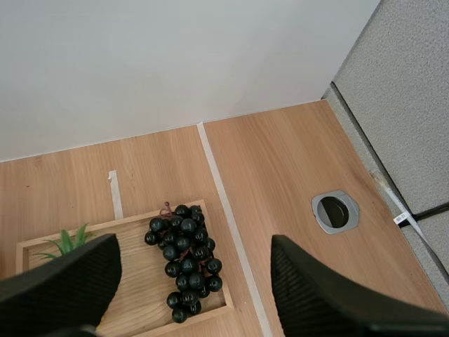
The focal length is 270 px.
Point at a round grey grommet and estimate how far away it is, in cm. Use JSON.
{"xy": [335, 210], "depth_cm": 46.4}
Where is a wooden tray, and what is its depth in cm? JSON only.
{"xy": [139, 312], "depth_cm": 36.1}
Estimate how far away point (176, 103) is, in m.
0.443
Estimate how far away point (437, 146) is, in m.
0.361
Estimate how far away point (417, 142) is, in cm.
38.6
